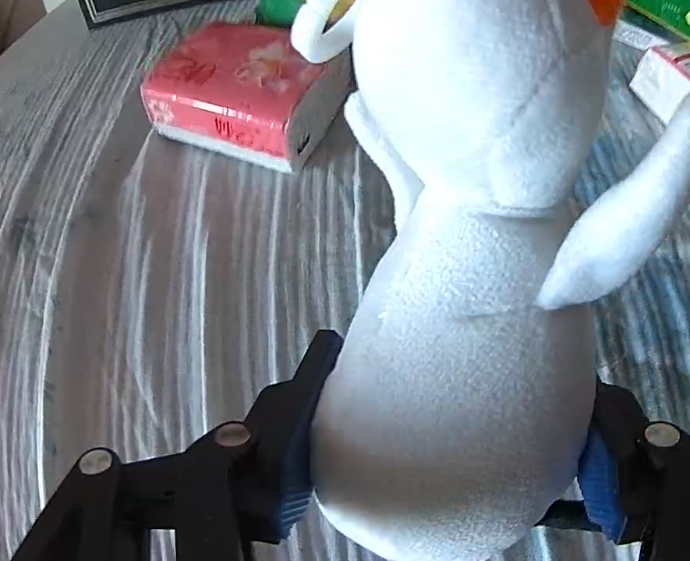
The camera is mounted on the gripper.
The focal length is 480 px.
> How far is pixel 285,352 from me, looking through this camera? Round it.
24 cm
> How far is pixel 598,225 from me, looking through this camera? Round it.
7 cm
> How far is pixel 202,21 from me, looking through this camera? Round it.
40 cm
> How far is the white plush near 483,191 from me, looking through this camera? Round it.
8 cm
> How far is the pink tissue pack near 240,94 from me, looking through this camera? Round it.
26 cm
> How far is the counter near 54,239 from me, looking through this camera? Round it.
29 cm
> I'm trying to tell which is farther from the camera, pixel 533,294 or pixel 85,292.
Pixel 85,292
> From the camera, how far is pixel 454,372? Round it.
8 cm
